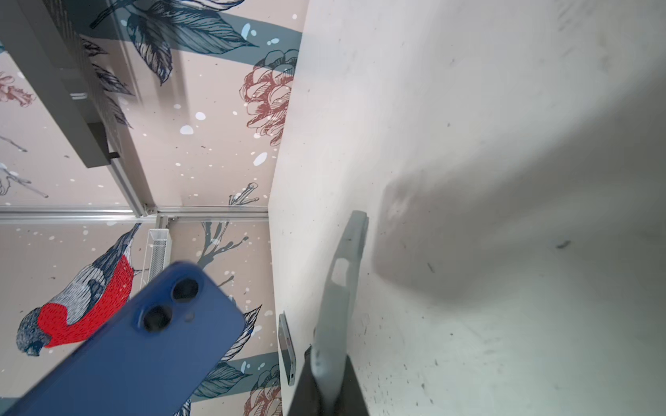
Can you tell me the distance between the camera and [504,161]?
0.136 m

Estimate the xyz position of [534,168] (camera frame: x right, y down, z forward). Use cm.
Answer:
(9.0, -1.7, 12.3)

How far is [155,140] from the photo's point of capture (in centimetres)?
68.6

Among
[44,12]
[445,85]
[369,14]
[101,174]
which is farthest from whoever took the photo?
[101,174]

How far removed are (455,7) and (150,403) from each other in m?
0.274

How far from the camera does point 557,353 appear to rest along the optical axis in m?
0.113

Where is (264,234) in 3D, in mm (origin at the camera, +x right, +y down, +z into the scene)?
(-261, 94, 1006)

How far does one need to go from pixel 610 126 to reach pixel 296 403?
136 mm

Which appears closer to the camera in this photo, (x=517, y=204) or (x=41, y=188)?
(x=517, y=204)

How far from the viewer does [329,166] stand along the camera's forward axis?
0.374 metres

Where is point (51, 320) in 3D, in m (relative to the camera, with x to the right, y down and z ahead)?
(-0.764, 0.286, 0.701)

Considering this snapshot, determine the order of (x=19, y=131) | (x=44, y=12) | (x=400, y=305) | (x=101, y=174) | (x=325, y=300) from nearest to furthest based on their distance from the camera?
(x=325, y=300) → (x=400, y=305) → (x=44, y=12) → (x=19, y=131) → (x=101, y=174)

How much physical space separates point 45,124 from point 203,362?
77.0cm

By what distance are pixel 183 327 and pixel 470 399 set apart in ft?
0.550

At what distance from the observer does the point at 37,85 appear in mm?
358

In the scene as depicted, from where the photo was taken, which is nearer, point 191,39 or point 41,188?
point 191,39

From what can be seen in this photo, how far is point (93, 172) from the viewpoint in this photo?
28.64 inches

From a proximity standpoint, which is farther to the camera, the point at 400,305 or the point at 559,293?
the point at 400,305

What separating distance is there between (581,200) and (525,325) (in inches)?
2.26

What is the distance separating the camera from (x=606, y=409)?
98mm

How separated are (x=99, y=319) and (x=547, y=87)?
1032 millimetres

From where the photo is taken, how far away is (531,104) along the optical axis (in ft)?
0.409

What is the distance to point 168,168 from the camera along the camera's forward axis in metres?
0.772
